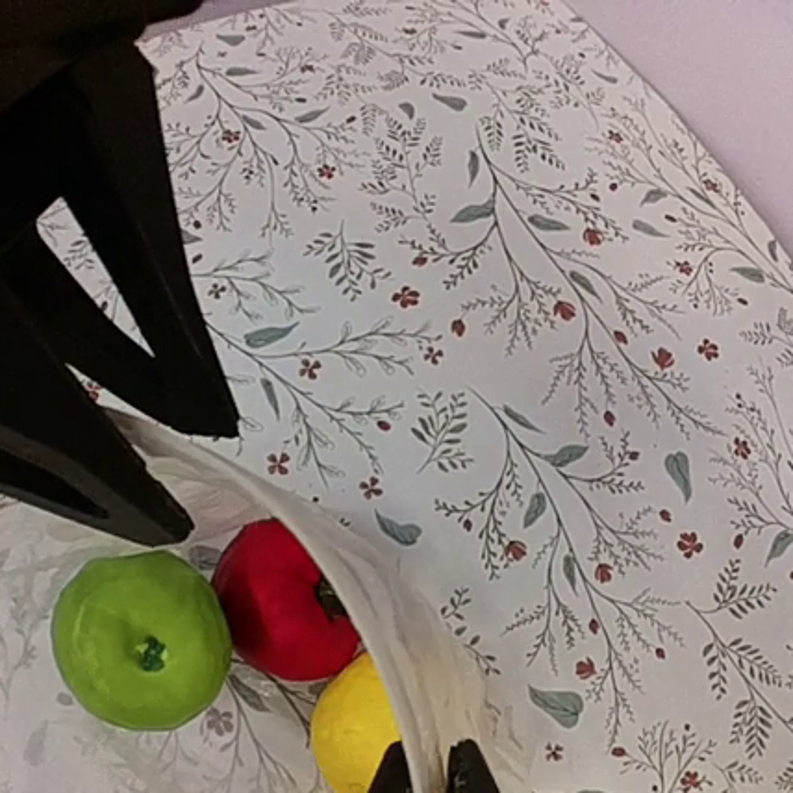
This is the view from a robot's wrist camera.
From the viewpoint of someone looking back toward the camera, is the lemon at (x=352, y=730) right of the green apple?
No
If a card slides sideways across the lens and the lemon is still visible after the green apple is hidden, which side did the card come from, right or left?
Left
